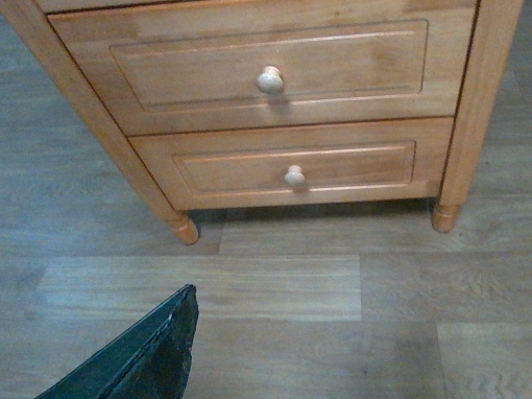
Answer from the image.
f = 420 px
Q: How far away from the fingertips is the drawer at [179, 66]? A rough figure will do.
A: 36 centimeters
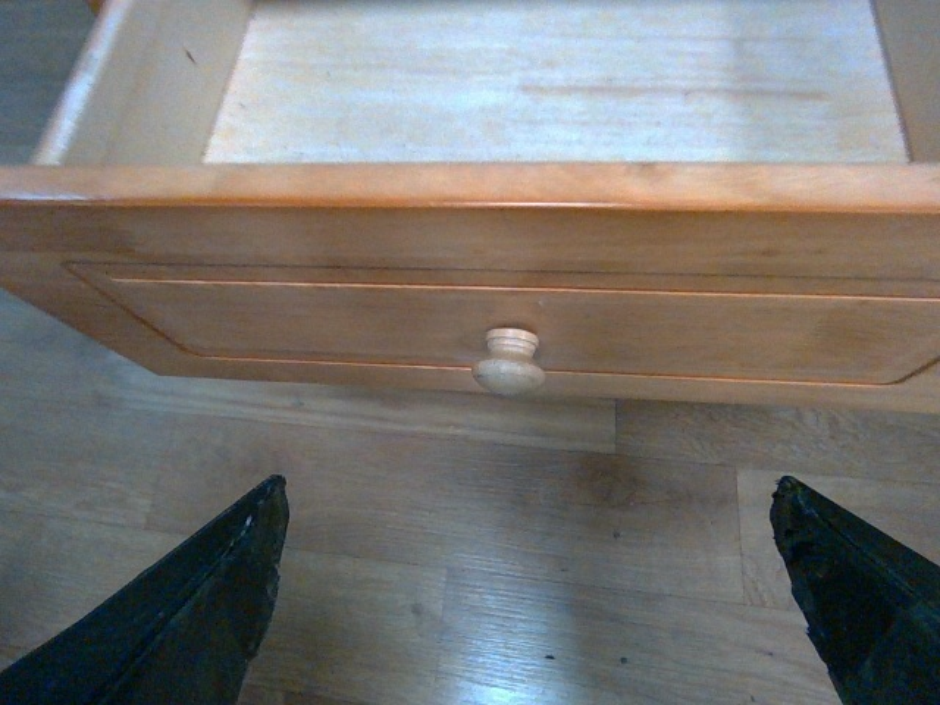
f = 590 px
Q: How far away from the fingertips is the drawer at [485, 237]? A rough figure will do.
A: 7 centimeters
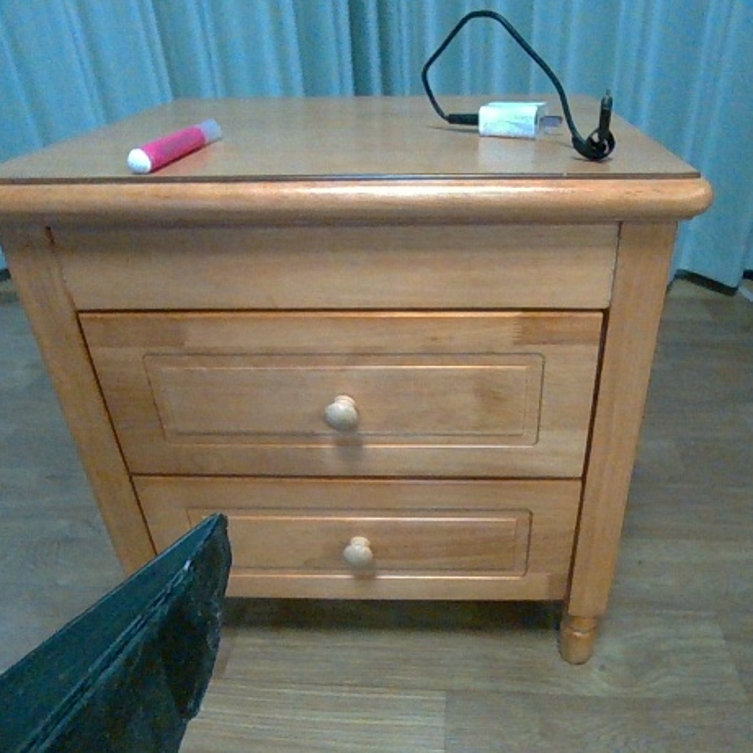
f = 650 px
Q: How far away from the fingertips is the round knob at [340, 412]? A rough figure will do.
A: 38 centimeters
